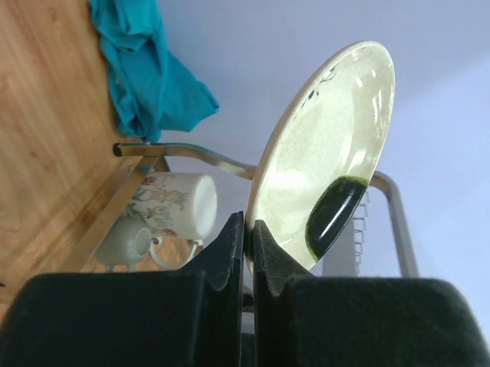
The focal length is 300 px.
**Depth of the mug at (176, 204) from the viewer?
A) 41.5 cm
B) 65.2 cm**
A)

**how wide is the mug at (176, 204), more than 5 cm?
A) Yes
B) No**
A)

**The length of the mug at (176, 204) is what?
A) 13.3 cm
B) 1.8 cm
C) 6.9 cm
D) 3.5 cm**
A)

